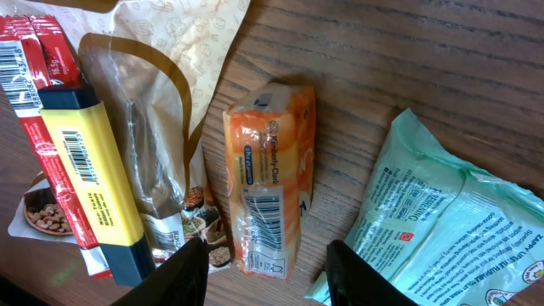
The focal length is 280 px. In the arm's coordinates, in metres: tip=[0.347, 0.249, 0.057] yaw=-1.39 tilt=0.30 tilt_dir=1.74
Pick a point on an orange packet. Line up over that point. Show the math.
Orange packet: pixel (268, 178)
Spot straight below the gripper: (278, 231)
Error right in the picture ≈ -0.004 m
Error up in the picture ≈ 0.022 m
Picture right, in the arm's axes = (cos(yaw), sin(yaw)) = (cos(-1.39), sin(-1.39)) = (0.180, -0.984)
Picture up, in the arm's axes = (-sin(yaw), cos(yaw)) = (0.984, 0.180)
Move = error right × picture right + error up × picture up = -0.004 × (0.180, -0.984) + 0.022 × (0.984, 0.180) = (0.021, 0.008) m
New position = tip + move = (0.347, 0.249) + (0.021, 0.008) = (0.368, 0.257) m
Distance to move = √(0.021² + 0.008²) = 0.022 m
Lined up before moving (within 0.02 m)? 0.022 ≥ 0.02, so no
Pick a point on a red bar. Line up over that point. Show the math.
Red bar: pixel (51, 38)
Spot straight below the gripper: (278, 231)
Error right in the picture ≈ -0.107 m
Error up in the picture ≈ 0.066 m
Picture right, in the arm's axes = (cos(yaw), sin(yaw)) = (cos(-1.39), sin(-1.39)) = (0.180, -0.984)
Picture up, in the arm's axes = (-sin(yaw), cos(yaw)) = (0.984, 0.180)
Move = error right × picture right + error up × picture up = -0.107 × (0.180, -0.984) + 0.066 × (0.984, 0.180) = (0.046, 0.117) m
New position = tip + move = (0.347, 0.249) + (0.046, 0.117) = (0.393, 0.366) m
Distance to move = √(0.046² + 0.117²) = 0.126 m
Lined up before moving (within 0.02 m)? 0.126 ≥ 0.02, so no
